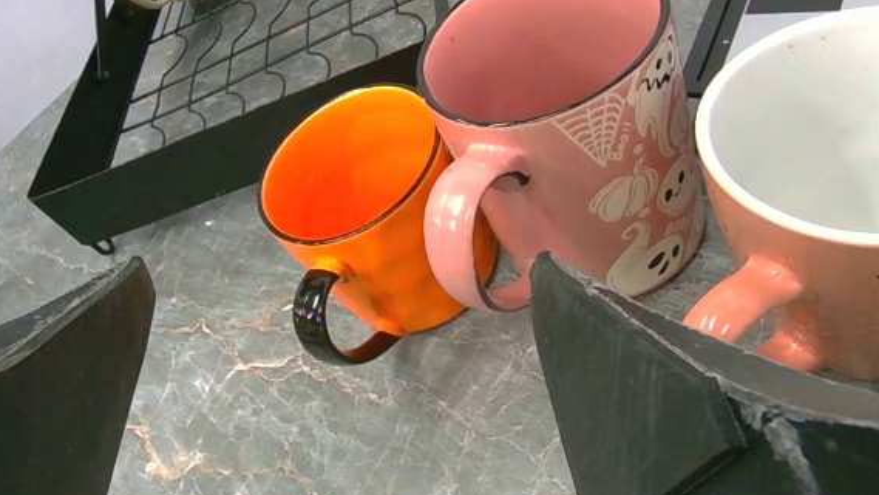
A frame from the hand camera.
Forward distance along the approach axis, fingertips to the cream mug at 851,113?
Still 7.1 centimeters.

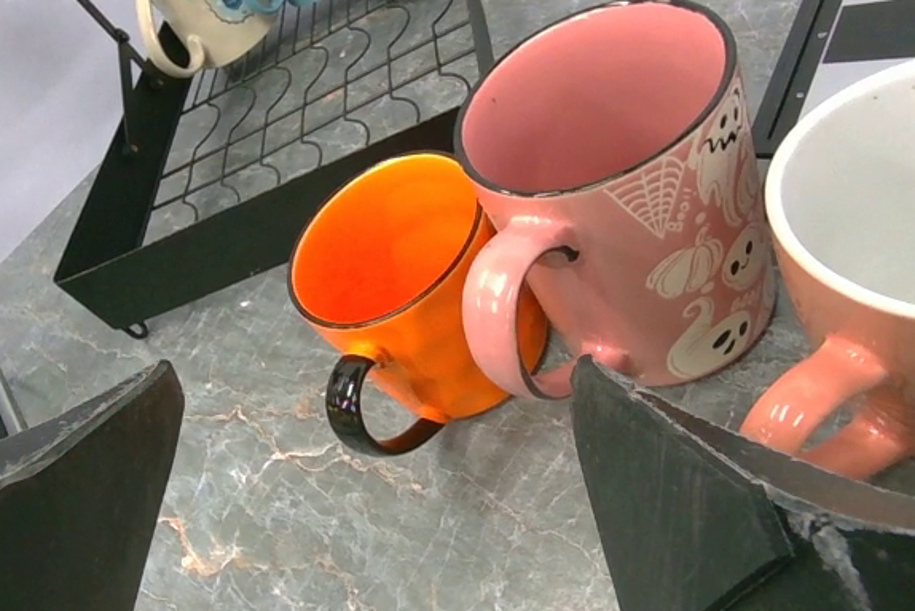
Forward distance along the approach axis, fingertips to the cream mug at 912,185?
Still 6.7 centimeters.

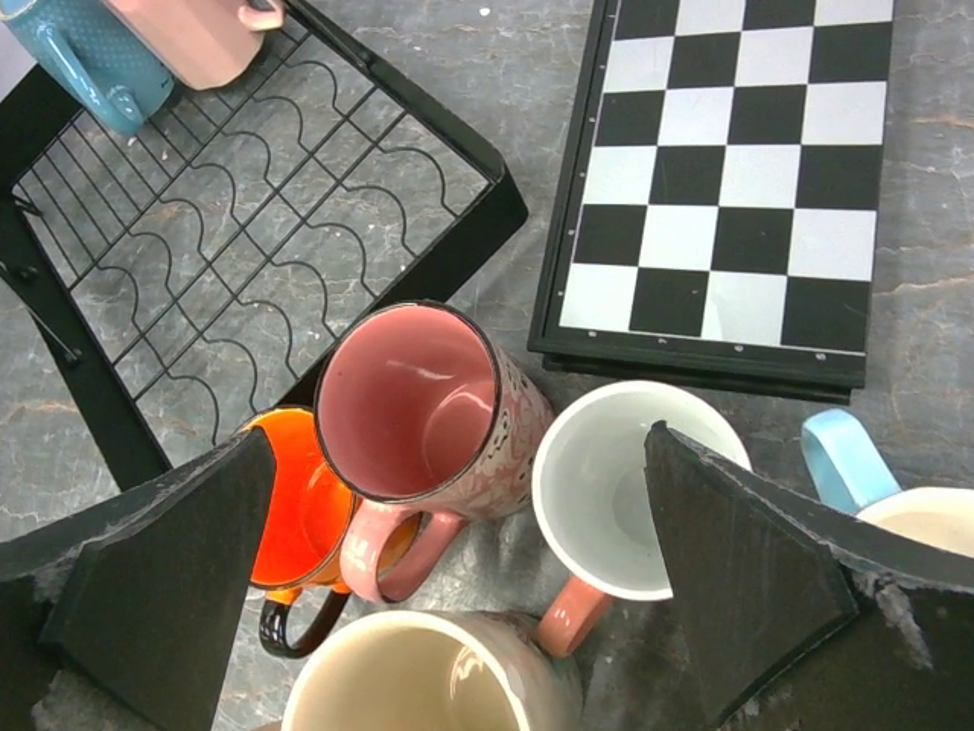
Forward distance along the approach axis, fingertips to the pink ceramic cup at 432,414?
Still 12.7 centimeters.

